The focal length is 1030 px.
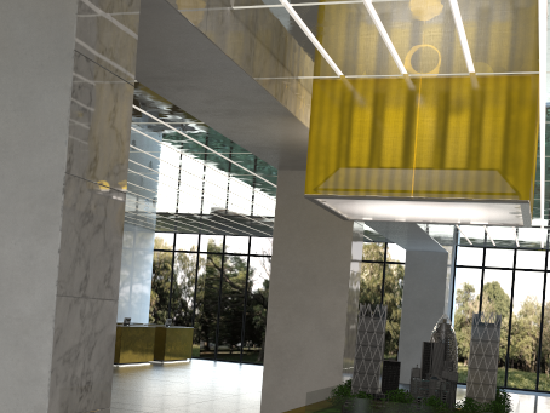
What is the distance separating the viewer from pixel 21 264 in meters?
8.30

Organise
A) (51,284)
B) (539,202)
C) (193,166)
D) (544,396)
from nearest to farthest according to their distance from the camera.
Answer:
1. (51,284)
2. (193,166)
3. (539,202)
4. (544,396)

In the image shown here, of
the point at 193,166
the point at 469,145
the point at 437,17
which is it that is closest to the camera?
the point at 437,17

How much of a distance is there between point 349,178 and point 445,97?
171 cm

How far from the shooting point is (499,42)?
13.8 m

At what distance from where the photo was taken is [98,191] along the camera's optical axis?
29.4 ft

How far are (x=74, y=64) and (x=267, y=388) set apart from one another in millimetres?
14256

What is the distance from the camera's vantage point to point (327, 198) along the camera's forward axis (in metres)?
15.8

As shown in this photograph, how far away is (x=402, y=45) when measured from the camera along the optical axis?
14050mm

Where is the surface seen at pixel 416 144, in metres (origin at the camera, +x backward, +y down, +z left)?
(-15.67, -0.85, -1.94)

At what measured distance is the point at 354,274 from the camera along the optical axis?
2213 centimetres

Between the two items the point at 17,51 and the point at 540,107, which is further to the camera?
the point at 540,107

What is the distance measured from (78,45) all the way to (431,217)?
10.5 meters

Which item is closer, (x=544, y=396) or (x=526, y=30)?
(x=526, y=30)

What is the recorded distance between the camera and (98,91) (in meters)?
8.90

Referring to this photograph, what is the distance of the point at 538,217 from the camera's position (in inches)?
1324

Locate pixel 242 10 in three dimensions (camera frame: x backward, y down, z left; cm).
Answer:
(-1264, -230, 41)

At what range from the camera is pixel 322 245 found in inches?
858

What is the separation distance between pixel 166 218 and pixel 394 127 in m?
26.9

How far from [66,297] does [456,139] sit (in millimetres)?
8450

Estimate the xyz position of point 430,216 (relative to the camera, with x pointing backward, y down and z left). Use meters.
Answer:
(-17.83, 0.19, -2.46)

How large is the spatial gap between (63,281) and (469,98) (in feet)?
28.6
